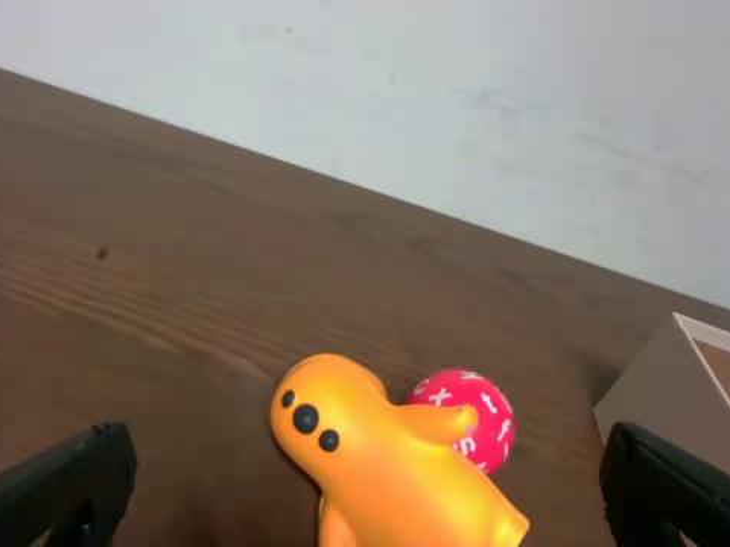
depth to the point at (312, 328) - 36.7 centimeters.
depth to the point at (57, 514) - 7.4 centimeters.
depth to the point at (139, 122) - 56.8 centimeters.
depth to the point at (8, 268) - 32.2 centimeters.
